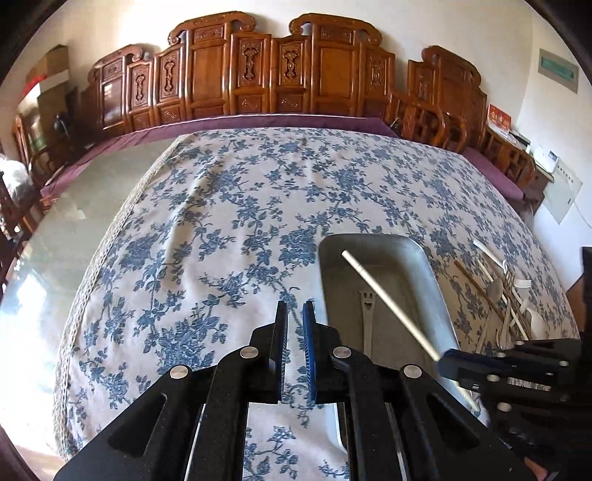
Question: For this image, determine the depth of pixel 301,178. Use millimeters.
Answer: 402 mm

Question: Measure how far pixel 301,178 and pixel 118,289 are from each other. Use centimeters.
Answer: 34.9 cm

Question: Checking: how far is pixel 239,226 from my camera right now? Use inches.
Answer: 12.3 in

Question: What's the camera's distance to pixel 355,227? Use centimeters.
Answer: 32.2 cm

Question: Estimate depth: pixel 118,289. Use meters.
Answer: 0.228 m

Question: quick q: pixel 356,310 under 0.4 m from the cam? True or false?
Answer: true

